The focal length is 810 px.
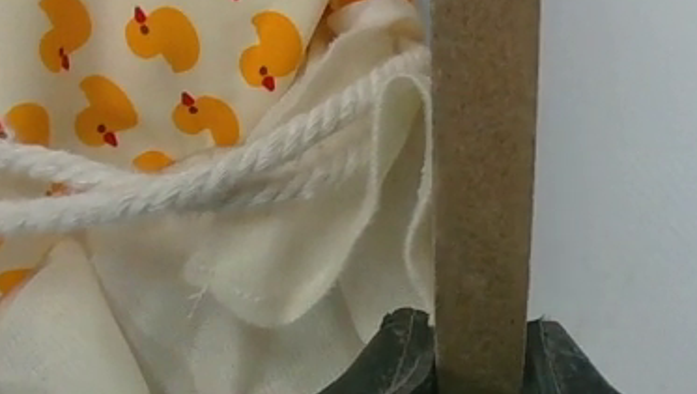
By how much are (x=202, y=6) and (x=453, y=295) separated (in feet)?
0.462

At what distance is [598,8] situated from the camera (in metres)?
0.357

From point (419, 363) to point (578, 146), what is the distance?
0.233 meters

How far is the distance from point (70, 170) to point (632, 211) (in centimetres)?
20.9

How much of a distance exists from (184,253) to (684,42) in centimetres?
24.2

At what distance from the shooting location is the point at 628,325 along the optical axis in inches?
11.88

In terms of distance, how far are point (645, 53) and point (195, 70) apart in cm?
20.9

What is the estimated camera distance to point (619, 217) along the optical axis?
0.318 m

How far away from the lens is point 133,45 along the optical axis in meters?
0.226

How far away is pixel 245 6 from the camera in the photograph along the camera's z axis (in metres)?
0.226

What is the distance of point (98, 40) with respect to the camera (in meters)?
0.225

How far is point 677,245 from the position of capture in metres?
0.312

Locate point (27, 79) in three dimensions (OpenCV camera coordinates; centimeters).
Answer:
(-7.9, -2.9, 22.3)

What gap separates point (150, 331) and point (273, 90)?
7.3 centimetres

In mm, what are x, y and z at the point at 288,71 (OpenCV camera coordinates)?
(-15, -34, 231)

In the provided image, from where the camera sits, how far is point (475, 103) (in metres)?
0.098

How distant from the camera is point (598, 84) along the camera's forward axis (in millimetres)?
342

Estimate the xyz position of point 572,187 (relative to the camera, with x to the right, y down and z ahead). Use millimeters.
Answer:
(93, -4, 326)
